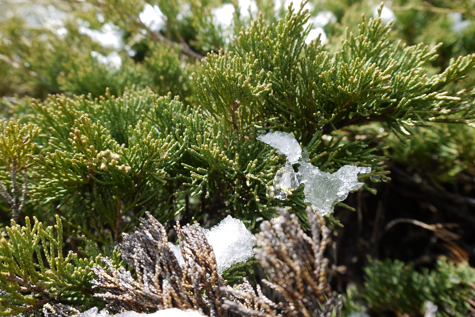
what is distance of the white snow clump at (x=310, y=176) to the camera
17.1 cm.
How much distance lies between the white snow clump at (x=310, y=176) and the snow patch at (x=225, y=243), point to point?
5.7 cm.
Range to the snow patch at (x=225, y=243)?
16.9 cm.
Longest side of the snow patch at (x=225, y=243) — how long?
4.2 cm.
